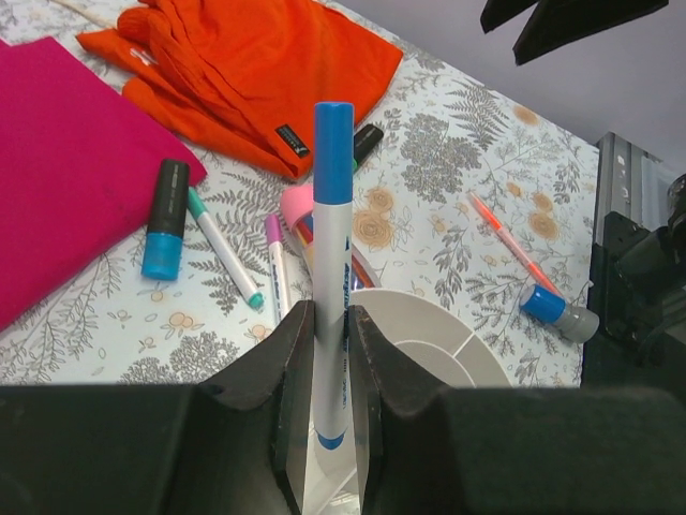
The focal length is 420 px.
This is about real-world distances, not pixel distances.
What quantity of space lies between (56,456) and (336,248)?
110 mm

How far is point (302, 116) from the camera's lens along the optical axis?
16.35 inches

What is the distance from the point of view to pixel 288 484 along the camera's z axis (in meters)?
0.07

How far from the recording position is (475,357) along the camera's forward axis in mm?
254

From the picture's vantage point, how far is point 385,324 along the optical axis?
0.27 metres

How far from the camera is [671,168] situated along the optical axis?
2.125ft

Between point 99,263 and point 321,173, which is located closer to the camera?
point 321,173

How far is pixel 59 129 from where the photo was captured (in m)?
0.34

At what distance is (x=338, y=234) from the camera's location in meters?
0.14

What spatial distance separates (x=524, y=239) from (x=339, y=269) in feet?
1.27

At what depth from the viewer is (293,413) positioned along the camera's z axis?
0.250 ft

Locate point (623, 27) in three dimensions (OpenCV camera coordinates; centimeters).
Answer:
(38.1, -30.9, 54.9)

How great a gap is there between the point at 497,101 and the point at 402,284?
384mm

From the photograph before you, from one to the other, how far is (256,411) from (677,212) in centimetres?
48.1

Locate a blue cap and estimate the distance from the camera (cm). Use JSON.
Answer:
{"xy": [333, 156], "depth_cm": 12.7}

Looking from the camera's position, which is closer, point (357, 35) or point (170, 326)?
point (170, 326)

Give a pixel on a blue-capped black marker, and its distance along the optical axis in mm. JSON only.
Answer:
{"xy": [164, 220], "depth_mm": 324}

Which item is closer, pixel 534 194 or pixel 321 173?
pixel 321 173

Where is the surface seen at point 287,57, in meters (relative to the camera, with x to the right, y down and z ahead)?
(-0.051, -0.221, 0.455)
